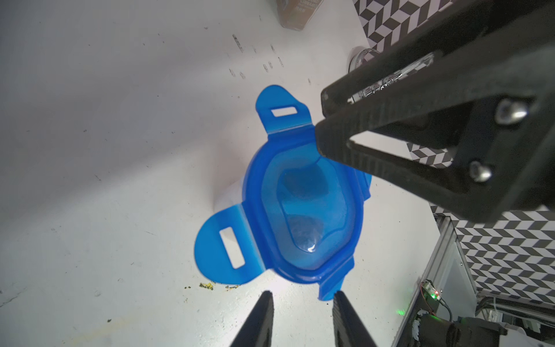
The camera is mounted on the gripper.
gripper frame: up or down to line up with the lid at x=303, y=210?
up

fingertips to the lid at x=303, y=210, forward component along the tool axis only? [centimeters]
about 4 centimeters

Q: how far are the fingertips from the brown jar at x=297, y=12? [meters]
about 0.34 meters

